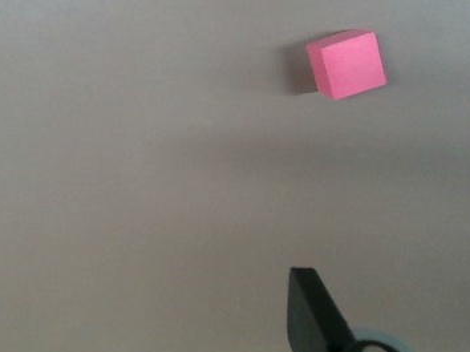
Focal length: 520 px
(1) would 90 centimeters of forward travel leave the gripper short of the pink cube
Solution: No
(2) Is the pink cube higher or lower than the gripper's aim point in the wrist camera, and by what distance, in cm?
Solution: Go 6.6 centimeters up.
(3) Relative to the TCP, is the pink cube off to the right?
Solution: Yes
